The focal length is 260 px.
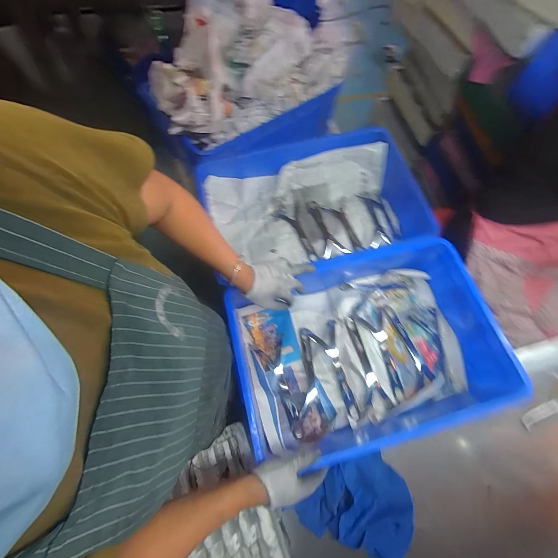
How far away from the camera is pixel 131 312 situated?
0.748 ft

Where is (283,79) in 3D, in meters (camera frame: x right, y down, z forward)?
(0.014, -0.564, 0.732)

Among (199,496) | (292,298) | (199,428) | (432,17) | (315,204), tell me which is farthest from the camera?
(432,17)

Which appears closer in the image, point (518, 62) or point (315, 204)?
point (315, 204)

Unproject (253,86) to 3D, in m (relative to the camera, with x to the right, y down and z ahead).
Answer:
(-0.074, -0.561, 0.753)

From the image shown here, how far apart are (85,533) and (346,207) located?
73.6 cm

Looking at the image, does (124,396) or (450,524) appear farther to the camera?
(450,524)

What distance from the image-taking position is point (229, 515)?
1.219 ft

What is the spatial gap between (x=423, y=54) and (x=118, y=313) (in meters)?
1.77

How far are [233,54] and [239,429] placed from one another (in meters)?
0.96

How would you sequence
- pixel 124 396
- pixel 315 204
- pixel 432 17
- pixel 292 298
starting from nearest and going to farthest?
1. pixel 124 396
2. pixel 292 298
3. pixel 315 204
4. pixel 432 17

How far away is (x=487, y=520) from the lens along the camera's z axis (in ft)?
2.15

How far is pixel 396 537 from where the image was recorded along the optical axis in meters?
0.53

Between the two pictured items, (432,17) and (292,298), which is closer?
(292,298)

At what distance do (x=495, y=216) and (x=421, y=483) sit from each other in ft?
2.59

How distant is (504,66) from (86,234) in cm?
144.1

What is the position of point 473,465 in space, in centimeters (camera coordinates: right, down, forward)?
(59.0, 56.5, 78.6)

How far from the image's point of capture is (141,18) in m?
1.65

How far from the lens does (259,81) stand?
74.2 centimetres

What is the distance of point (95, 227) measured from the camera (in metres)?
0.21

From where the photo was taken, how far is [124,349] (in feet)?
0.73

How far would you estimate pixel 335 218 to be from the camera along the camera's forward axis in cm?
70.7

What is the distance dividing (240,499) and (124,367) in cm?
30.1
